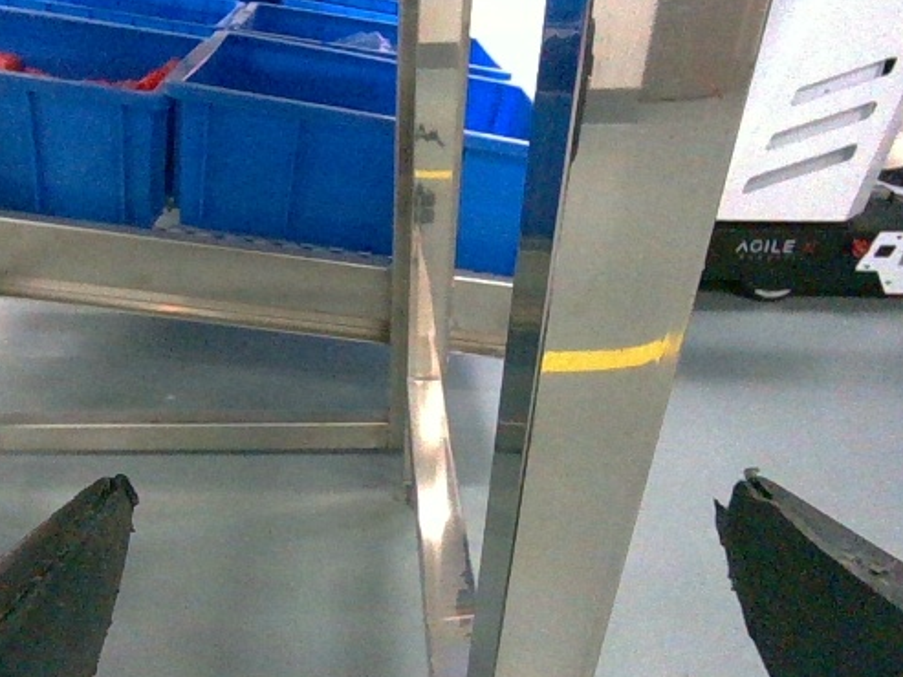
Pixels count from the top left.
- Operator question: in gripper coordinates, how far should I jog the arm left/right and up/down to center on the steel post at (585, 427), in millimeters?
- Right: 56 mm, then down: 58 mm.
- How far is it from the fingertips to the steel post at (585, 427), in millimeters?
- 122 mm.
